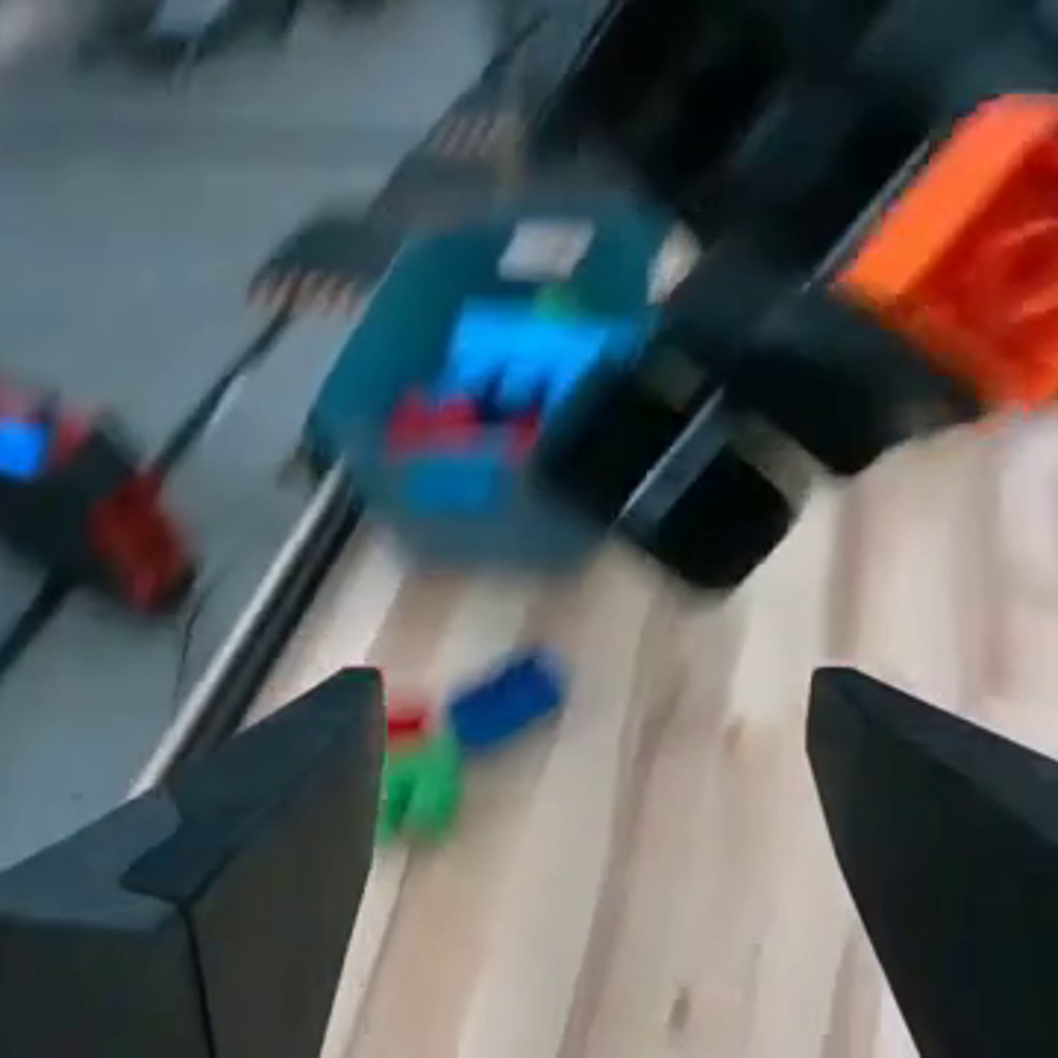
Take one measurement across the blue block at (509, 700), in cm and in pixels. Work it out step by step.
Real size ≈ 7.0 cm
Edges: (456, 735), (560, 668)
Apparent size = √((560 − 456)² + (735 − 668)²) = 124 px
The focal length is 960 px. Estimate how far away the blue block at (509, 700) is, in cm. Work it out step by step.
Distance = focal length × real size / apparent size = 960 × 7.0 / 124 = 54.2 cm
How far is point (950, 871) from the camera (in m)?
0.08
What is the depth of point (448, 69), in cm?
364.2
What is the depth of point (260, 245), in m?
2.85
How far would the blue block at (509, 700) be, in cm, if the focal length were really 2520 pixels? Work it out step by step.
Distance = focal length × real size / apparent size = 2520 × 7.0 / 124 = 142.3 cm
